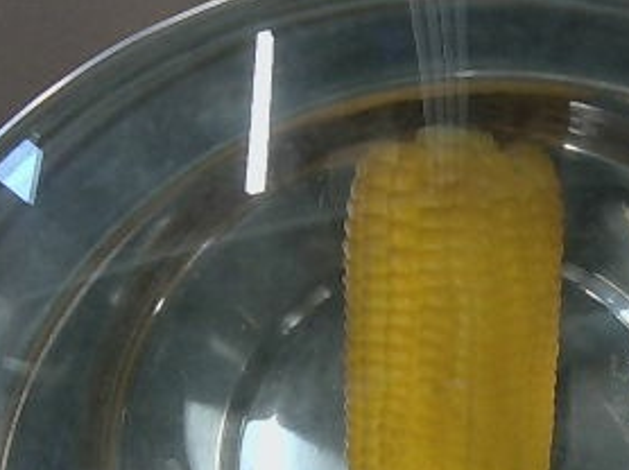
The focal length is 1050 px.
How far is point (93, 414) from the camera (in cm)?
24.2
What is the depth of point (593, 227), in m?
0.275
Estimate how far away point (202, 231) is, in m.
0.223
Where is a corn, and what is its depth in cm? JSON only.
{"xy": [453, 227], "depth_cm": 22.8}
